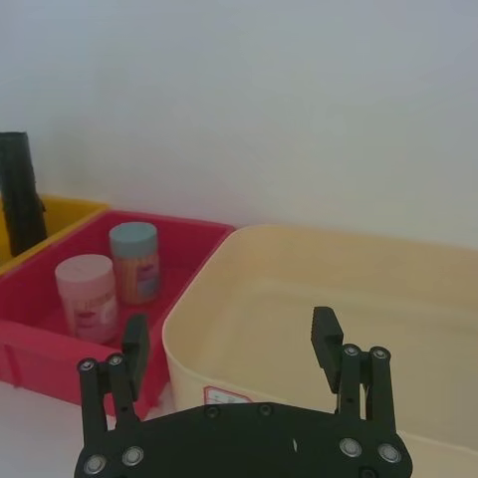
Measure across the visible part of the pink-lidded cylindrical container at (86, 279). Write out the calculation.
Physical size ≈ 4.3 cm
Edges: (63, 303), (114, 295)
Size in the image = √((114 − 63)² + (303 − 295)²) = 52 px
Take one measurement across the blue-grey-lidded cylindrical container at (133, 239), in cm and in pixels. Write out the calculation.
Physical size ≈ 8.8 cm
Edges: (132, 222), (139, 303)
Size in the image = √((139 − 132)² + (303 − 222)²) = 81 px
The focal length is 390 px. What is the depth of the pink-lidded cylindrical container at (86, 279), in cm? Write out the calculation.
Distance = focal length × physical size ÷ size in the image = 390 × 4.3 ÷ 52 = 32.2 cm
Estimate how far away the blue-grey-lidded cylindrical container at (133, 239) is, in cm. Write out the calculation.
Distance = focal length × physical size ÷ size in the image = 390 × 8.8 ÷ 81 = 42.4 cm
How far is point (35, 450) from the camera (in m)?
0.279
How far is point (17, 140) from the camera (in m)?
0.444
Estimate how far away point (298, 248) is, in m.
0.440
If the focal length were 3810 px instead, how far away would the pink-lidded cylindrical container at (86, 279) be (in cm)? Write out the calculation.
Distance = focal length × physical size ÷ size in the image = 3810 × 4.3 ÷ 52 = 315.1 cm
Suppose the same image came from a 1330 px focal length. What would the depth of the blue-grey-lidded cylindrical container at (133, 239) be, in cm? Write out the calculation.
Distance = focal length × physical size ÷ size in the image = 1330 × 8.8 ÷ 81 = 144.5 cm
